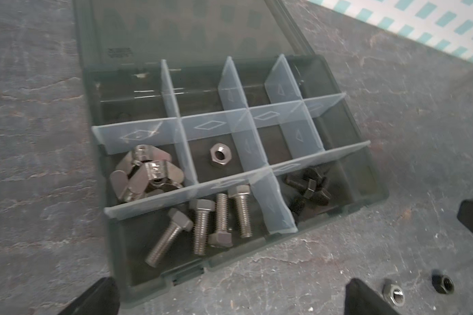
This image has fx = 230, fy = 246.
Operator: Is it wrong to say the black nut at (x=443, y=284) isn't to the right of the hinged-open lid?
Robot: Yes.
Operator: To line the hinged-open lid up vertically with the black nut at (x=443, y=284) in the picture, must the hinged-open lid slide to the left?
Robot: No.
